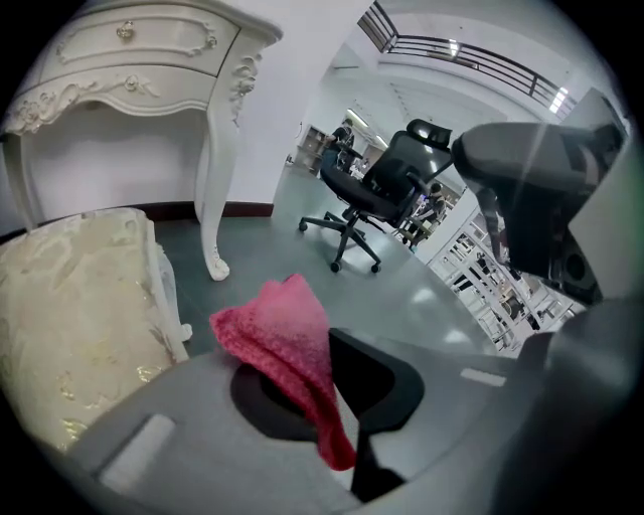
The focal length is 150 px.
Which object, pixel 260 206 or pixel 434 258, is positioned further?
pixel 434 258

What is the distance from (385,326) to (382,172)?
1.080m

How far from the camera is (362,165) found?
17.934 feet

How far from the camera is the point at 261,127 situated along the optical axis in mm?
600

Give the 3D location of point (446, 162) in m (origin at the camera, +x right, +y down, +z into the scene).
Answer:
(0.838, -0.615, 0.749)

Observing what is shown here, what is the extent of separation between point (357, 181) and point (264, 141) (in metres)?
0.659

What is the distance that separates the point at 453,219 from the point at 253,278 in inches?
90.46

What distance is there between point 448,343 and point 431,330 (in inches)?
7.58

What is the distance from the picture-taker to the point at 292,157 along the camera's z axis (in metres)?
3.454

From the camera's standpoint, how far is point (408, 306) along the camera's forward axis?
93.7 centimetres

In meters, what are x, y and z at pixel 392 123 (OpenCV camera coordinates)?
(2.222, -4.064, 3.556)

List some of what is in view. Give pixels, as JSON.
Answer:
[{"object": "white carved dressing table", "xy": [130, 60]}, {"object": "seat", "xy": [70, 323]}, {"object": "cloth", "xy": [287, 346]}]

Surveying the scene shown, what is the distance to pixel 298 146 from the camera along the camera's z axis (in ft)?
11.039

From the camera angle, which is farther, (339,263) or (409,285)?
(409,285)

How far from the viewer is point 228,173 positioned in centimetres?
31.7

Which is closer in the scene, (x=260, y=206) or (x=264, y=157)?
(x=264, y=157)

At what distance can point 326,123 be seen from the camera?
339.1 centimetres

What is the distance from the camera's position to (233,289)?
0.527m
